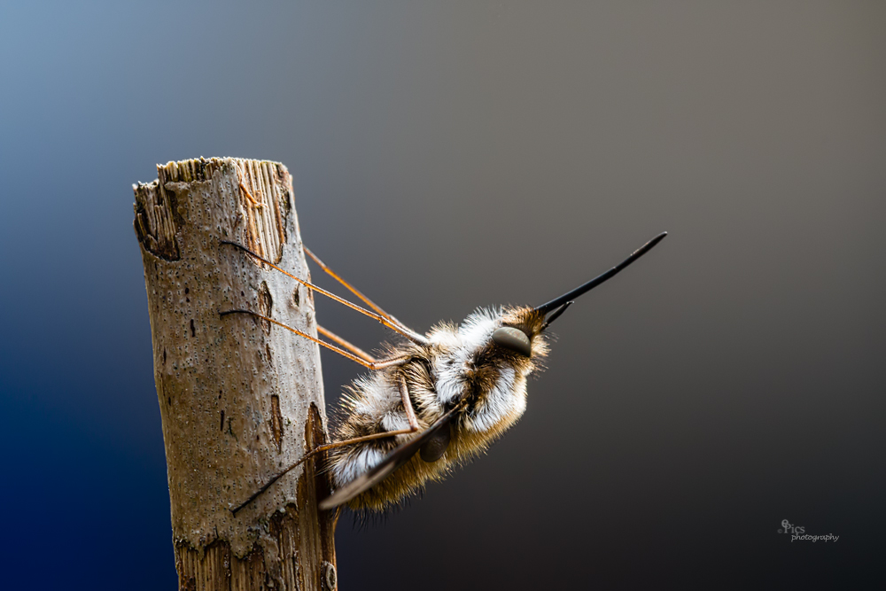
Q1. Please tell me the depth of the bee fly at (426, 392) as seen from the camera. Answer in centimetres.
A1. about 2.7cm

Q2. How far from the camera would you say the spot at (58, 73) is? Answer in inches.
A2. about 1.6in

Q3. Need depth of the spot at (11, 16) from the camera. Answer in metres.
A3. about 0.040m

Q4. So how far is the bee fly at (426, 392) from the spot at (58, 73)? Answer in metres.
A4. about 0.033m

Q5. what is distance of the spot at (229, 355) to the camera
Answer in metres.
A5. about 0.024m

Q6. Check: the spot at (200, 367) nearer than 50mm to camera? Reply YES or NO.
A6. YES

